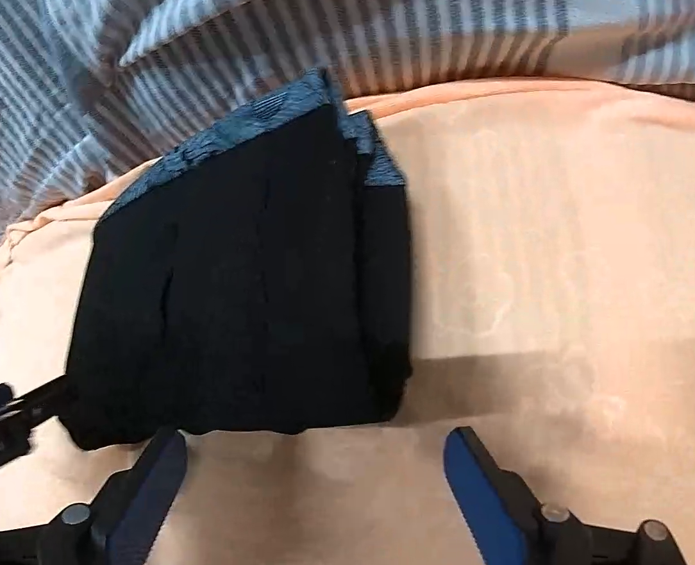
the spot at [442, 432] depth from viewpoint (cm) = 19.0
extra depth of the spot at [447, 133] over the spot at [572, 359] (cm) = 6.8
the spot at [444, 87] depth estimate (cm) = 24.7
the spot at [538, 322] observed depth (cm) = 19.6
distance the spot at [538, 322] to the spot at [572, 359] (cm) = 2.8
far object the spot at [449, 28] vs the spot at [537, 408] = spot at [449, 28]
